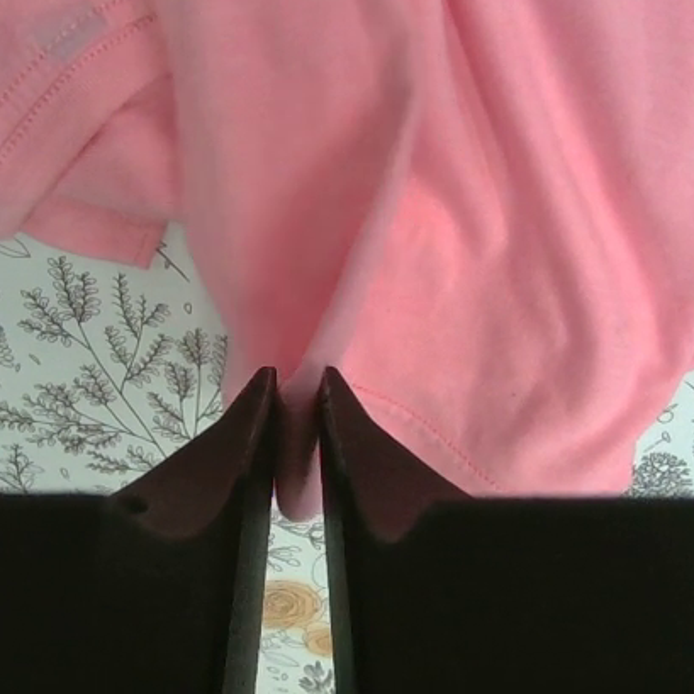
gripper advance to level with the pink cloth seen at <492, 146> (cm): 5.9
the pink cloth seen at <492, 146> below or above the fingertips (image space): above
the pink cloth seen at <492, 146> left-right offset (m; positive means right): +0.050
